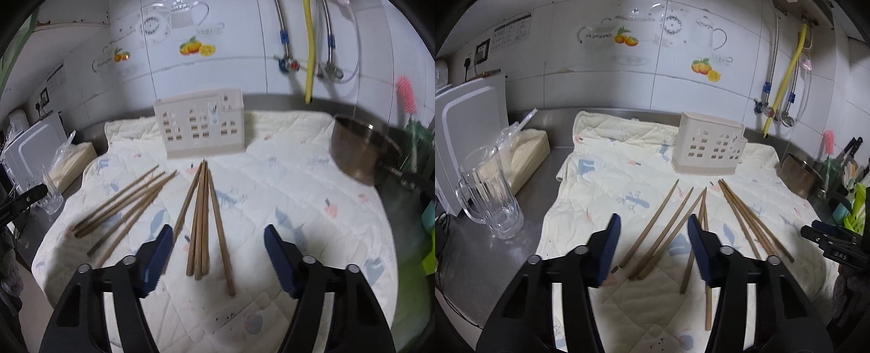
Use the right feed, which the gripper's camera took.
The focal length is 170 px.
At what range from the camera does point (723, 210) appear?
1.044 feet

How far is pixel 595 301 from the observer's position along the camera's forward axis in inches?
5.81

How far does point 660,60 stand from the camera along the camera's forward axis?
0.386 metres

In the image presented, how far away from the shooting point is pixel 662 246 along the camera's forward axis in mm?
235

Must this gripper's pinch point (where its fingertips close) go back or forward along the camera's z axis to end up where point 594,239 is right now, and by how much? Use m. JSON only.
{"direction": "back", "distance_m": 0.045}

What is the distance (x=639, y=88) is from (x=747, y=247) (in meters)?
0.464

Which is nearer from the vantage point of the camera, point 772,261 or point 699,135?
point 772,261

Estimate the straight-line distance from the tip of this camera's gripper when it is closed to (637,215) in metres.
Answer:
0.156

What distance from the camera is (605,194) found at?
1.012 feet

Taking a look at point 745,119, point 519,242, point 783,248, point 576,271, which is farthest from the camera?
point 745,119

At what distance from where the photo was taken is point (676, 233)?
258 mm

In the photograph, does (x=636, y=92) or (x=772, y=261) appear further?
(x=636, y=92)

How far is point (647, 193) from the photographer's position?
1.083ft

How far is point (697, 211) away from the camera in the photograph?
0.309 metres

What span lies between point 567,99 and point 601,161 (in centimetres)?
22.8

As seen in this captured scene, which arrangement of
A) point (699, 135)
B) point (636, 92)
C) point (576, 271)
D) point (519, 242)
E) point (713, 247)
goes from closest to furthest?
point (576, 271)
point (713, 247)
point (519, 242)
point (699, 135)
point (636, 92)

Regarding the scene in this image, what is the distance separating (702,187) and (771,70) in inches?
18.84

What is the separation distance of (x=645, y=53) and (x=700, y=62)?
161 mm

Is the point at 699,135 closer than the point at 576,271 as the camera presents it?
No

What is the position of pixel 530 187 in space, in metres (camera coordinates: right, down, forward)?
(-0.271, 0.027, 0.296)

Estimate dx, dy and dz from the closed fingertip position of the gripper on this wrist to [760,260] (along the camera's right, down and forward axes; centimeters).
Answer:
(5.7, 1.1, -6.3)

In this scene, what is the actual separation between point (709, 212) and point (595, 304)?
0.843 ft

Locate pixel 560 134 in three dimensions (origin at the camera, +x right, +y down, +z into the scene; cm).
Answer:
(-27.7, -12.2, 43.3)

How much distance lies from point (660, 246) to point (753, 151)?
0.514 meters

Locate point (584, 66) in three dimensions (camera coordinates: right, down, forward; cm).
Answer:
(-19.2, -30.0, 36.3)

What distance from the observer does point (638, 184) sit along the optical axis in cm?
35.2

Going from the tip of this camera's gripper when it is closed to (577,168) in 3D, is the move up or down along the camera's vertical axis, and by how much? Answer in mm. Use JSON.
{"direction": "up", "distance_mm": 50}
